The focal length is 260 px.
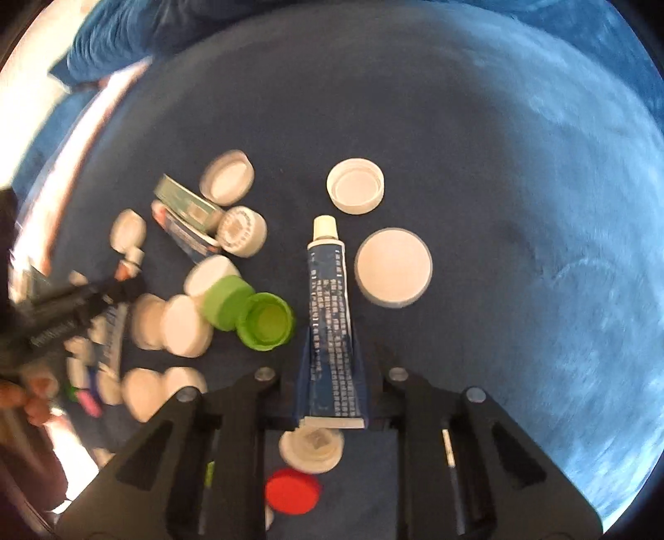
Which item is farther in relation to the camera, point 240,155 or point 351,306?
point 240,155

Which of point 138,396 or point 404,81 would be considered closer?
point 138,396

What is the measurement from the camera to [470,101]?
155mm

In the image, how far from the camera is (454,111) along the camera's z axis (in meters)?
0.156

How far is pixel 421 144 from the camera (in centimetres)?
15.4

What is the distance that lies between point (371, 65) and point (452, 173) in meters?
0.145

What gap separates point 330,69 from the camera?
0.196 metres

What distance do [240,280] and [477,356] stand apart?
13.9 cm

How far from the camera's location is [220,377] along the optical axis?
0.460 ft

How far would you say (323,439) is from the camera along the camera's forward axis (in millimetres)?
110

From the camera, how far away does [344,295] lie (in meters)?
0.111

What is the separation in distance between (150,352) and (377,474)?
0.596 ft

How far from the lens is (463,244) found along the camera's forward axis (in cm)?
13.2

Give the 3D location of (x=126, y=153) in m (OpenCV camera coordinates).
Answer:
(-0.293, -0.163, 0.255)

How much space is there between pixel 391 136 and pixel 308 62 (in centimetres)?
14.9

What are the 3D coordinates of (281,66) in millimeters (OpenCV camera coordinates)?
(-53, -221, 215)

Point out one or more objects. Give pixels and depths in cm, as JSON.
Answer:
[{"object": "blue velvet cushion", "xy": [519, 146], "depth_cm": 13.7}, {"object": "large white lid", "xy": [394, 268], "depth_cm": 12.9}, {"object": "open green cap", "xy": [266, 319], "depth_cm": 13.8}, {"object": "dark-blue printed tube", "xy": [330, 307], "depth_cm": 10.9}, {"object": "upturned white cap", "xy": [355, 186], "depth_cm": 15.3}]

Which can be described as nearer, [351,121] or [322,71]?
[351,121]
